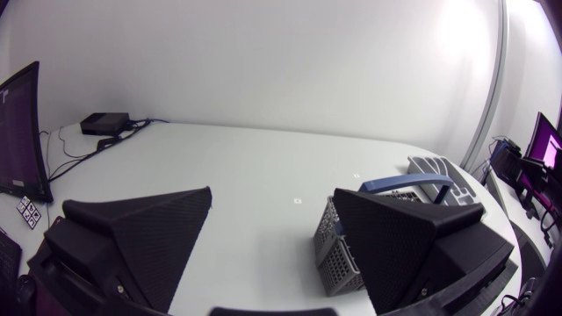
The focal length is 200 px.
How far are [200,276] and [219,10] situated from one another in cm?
73.9

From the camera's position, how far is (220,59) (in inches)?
25.48

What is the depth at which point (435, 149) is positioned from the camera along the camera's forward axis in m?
0.910

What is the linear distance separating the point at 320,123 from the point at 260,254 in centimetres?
58.8

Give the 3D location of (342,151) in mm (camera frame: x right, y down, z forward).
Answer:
(255, 30, 704)

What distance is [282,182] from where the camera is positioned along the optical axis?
1.725 ft

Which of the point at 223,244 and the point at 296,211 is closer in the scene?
the point at 223,244

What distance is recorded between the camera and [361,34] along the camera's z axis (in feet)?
1.997

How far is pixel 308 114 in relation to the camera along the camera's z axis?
30.52 inches

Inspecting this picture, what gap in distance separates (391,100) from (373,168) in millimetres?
344

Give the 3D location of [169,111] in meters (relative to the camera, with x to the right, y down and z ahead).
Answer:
(-0.425, -0.129, 0.738)

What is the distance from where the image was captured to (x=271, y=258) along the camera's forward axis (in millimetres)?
327

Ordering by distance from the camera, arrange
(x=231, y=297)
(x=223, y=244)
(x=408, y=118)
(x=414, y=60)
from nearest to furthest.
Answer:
(x=231, y=297) < (x=223, y=244) < (x=414, y=60) < (x=408, y=118)

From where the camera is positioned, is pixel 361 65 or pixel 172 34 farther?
pixel 361 65

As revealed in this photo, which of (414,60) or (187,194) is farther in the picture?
(414,60)

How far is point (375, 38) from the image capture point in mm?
612

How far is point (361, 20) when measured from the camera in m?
0.578

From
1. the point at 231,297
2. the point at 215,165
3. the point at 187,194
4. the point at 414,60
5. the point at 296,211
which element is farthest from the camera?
the point at 414,60

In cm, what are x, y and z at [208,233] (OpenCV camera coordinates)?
(-12.9, 18.2, 35.5)

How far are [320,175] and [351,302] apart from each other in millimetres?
374

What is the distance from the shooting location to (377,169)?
62.3 cm

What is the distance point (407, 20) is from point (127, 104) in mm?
1250

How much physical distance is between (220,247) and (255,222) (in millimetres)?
96
